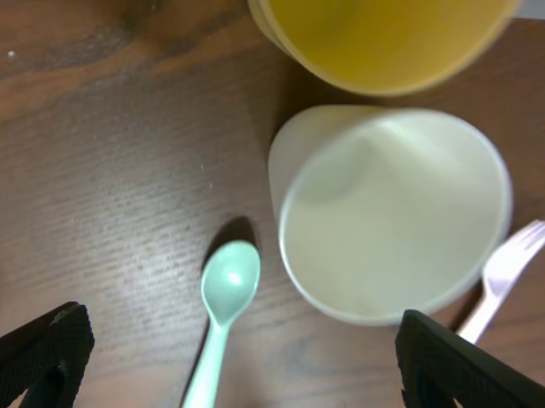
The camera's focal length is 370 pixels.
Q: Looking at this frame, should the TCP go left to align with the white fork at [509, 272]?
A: no
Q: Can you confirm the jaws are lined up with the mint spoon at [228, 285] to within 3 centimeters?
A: no
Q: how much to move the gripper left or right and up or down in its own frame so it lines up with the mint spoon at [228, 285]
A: left 6 millimeters and down 58 millimeters
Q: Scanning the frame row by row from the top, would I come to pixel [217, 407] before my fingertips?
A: no
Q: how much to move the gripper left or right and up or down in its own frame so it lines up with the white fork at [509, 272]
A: right 168 millimeters and down 63 millimeters
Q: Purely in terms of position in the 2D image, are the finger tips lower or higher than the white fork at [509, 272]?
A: lower
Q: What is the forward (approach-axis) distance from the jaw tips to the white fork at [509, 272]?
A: 118 millimeters
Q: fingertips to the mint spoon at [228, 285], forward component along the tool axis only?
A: 98 millimeters
